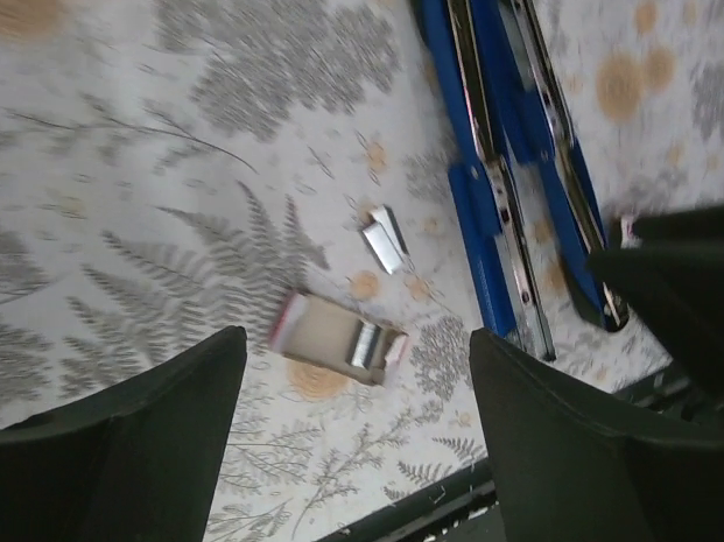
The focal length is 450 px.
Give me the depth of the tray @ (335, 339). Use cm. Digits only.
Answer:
27.8
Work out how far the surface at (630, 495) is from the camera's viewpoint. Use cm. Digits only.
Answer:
5.9
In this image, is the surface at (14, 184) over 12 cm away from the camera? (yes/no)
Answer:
Yes
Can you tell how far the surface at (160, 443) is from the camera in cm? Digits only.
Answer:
8.7
